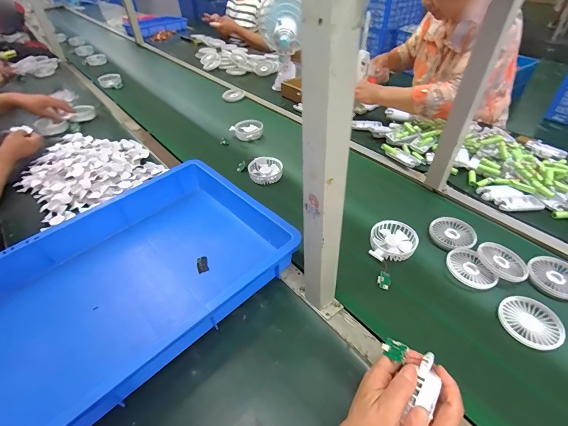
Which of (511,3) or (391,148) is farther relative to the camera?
(391,148)

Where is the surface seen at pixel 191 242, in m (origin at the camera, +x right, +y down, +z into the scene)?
(-0.196, 0.062, 0.656)

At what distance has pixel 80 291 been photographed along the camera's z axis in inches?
22.82

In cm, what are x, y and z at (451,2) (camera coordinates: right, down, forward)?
(45.6, -57.4, 84.1)

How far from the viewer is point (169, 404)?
44.7 centimetres

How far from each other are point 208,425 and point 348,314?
267mm

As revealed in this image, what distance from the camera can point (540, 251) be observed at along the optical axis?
594 mm

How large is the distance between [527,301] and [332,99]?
50.3 centimetres

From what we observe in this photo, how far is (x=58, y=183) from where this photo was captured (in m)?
0.77

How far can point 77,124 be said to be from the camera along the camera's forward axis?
3.418ft

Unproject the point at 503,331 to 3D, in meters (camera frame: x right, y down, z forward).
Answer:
(0.348, 0.189, 0.491)

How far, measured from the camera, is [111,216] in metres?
0.66

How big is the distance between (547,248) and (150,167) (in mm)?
922

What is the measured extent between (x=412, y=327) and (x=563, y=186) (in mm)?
509

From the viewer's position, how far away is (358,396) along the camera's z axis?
1.141ft

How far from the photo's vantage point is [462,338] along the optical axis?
1.654 ft

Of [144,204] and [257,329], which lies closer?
[257,329]

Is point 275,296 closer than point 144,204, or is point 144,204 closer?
point 275,296

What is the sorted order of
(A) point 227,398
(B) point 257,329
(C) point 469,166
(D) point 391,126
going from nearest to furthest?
(A) point 227,398
(B) point 257,329
(C) point 469,166
(D) point 391,126

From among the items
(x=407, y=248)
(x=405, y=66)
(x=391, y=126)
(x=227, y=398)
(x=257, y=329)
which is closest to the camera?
(x=227, y=398)

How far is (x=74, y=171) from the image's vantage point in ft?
2.59

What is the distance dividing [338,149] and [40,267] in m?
0.62

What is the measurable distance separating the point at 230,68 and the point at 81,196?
935mm
